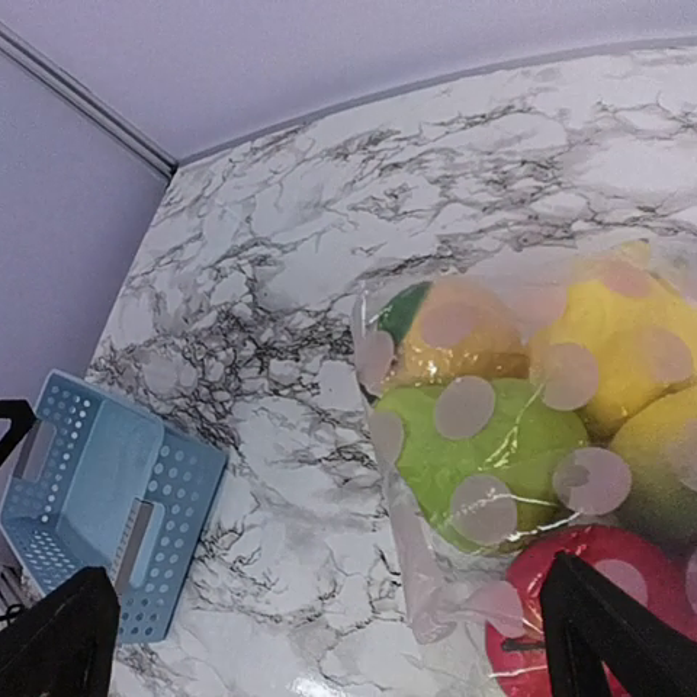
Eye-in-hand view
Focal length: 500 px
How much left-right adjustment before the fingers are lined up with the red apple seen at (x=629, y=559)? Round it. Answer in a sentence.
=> That's 10cm right.
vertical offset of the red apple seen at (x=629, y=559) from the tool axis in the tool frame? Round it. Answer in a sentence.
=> Move the gripper 3cm down.
